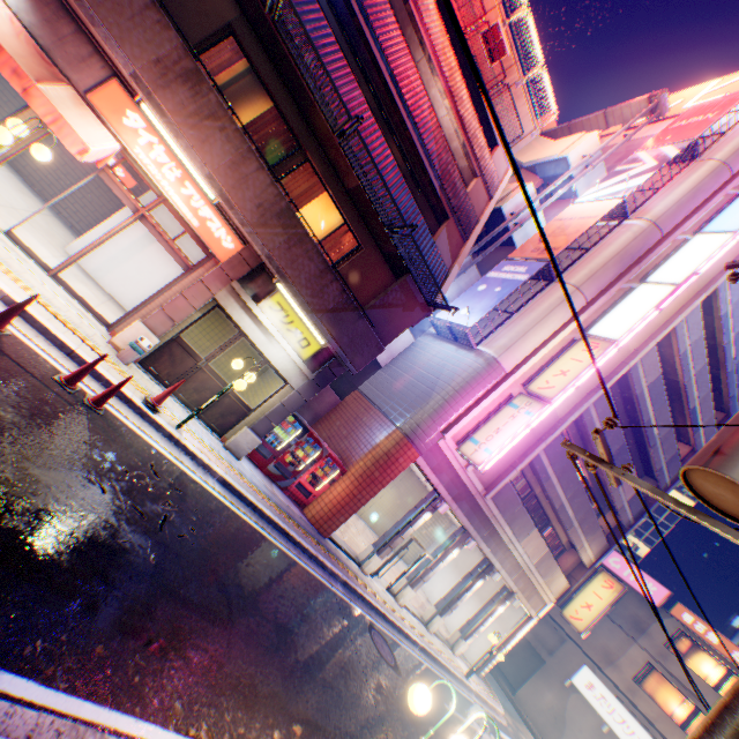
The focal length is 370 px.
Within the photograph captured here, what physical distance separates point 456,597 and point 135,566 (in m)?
16.4

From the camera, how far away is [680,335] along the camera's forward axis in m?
17.6

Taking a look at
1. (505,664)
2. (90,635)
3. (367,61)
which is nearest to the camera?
(90,635)

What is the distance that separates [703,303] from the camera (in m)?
19.3

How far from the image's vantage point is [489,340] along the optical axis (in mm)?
14828

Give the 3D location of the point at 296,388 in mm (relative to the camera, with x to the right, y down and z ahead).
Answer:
(-2201, 572, 11094)

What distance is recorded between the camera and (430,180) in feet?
39.7

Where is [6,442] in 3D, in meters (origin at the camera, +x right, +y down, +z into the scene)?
(-4.55, 0.92, 4.63)

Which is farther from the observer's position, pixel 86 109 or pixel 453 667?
pixel 453 667

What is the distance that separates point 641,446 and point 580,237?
12.5 metres

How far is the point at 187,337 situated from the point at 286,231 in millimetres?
5857

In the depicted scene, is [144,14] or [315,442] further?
[315,442]

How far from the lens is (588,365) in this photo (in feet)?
44.1

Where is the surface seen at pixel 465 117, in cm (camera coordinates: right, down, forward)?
(377, -986, 1444)

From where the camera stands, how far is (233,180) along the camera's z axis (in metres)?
8.18

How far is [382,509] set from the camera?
77.7 ft

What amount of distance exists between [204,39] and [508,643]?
2745cm

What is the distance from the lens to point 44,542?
4.13 metres

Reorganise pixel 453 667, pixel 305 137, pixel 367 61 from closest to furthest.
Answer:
pixel 305 137, pixel 367 61, pixel 453 667

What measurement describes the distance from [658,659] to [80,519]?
110ft

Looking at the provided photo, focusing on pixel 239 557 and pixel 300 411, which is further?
pixel 300 411

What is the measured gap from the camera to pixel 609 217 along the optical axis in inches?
664

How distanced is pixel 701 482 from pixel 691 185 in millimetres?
18061
